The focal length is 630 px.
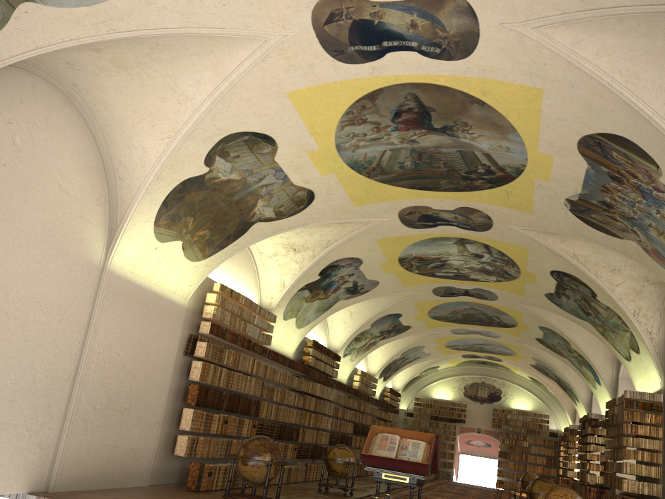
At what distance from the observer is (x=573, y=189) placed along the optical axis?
12288mm

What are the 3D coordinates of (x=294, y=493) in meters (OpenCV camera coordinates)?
(-1.03, 6.59, 16.79)

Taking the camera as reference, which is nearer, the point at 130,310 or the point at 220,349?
the point at 130,310

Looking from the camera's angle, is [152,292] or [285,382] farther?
[285,382]

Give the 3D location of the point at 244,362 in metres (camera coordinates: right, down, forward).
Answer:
(-2.37, 3.02, 16.74)

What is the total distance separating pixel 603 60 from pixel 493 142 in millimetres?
3472

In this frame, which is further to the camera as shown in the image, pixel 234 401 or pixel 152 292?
pixel 234 401

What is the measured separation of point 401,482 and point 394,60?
7.40 m

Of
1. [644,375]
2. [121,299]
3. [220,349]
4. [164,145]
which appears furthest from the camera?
[644,375]

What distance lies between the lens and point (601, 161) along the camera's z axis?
1072cm

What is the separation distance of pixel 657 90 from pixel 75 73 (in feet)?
28.7

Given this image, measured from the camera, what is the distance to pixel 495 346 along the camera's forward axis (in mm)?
33498

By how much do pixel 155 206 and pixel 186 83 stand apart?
2.78m

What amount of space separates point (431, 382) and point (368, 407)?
11.7m

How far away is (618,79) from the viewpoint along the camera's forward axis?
8.63m

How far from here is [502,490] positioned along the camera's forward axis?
35.8 meters

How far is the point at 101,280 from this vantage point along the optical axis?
11793 millimetres

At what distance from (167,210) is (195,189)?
2.27 feet

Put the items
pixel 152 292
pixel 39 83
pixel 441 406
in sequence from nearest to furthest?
pixel 39 83, pixel 152 292, pixel 441 406

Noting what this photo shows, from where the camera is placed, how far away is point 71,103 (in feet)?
35.5

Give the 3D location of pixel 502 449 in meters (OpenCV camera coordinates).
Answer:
(10.78, 12.69, 39.64)

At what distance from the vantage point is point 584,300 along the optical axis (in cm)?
1810

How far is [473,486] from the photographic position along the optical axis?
116 ft
